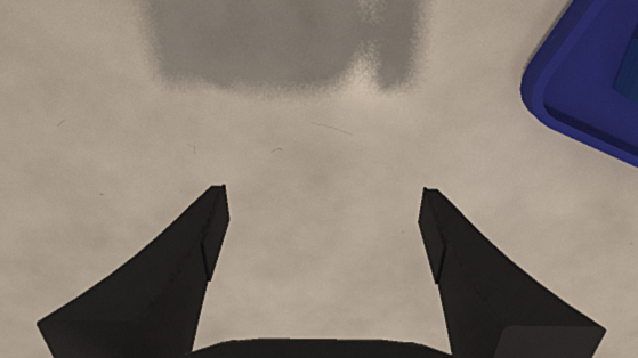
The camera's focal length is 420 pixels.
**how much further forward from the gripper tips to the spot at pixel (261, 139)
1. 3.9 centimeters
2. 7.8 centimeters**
2. 7.8 centimeters

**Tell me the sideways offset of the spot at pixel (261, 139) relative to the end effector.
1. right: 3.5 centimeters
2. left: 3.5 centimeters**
2. left: 3.5 centimeters

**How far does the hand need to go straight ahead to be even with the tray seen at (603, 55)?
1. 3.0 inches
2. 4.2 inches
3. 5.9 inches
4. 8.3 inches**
1. 3.0 inches

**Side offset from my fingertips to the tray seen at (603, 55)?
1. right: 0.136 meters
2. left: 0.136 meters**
1. right: 0.136 meters

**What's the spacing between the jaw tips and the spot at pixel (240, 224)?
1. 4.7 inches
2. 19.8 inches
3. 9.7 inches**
1. 4.7 inches

